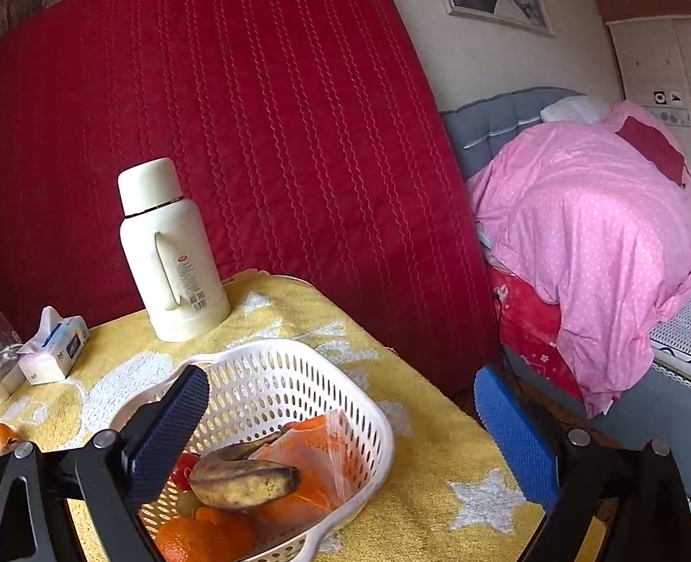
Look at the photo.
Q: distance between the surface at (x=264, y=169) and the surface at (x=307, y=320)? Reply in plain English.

It comes to 66 centimeters.

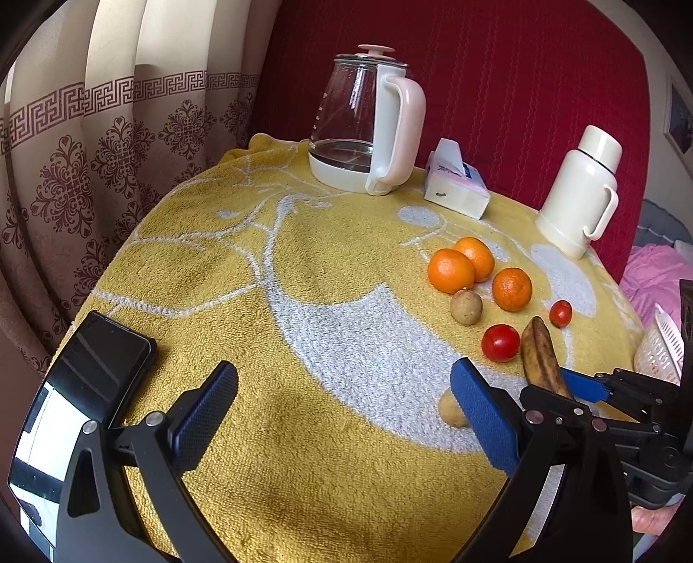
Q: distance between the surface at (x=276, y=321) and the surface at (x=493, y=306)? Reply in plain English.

It comes to 19 centimeters.

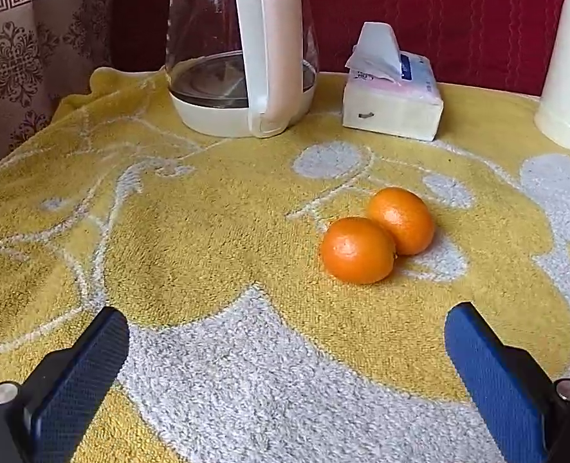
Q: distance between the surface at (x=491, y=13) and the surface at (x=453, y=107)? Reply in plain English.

It comes to 54 centimeters.

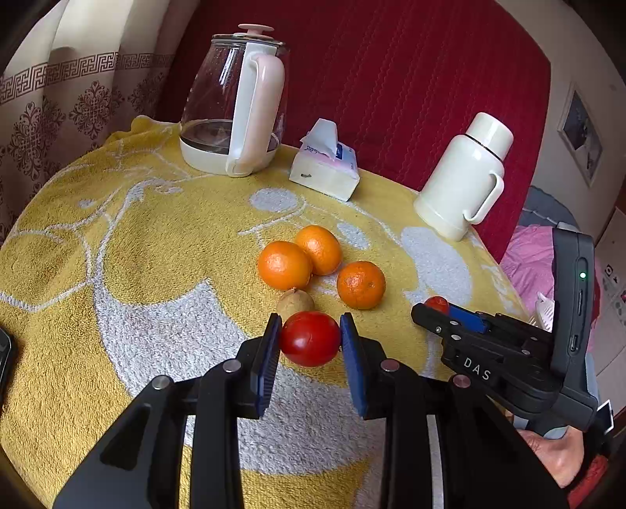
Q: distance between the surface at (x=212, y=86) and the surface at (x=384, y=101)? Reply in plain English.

It comes to 72 centimeters.

